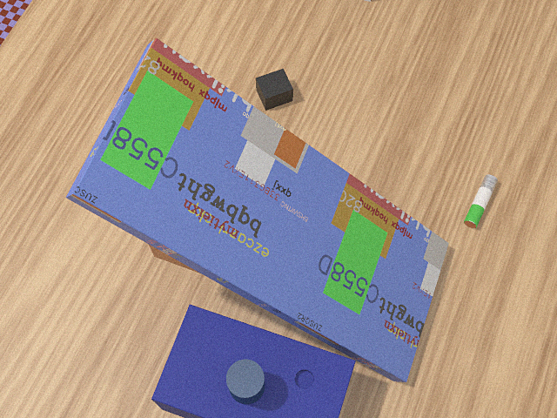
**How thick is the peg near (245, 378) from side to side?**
23 mm

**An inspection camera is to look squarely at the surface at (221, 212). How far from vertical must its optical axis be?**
35°

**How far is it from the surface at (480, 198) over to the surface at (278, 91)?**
179 mm

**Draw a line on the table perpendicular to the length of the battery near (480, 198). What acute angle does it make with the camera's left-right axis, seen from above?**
28°

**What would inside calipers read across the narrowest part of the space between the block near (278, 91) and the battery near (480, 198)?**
165 mm

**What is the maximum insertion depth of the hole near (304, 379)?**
4 mm

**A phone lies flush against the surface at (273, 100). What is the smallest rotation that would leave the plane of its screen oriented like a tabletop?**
89°

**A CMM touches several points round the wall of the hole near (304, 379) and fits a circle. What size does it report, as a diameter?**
12 mm

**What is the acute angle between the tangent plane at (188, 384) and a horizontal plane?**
0°

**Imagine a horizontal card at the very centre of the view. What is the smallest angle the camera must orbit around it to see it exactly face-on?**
23°

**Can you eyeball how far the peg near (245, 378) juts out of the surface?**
27 mm

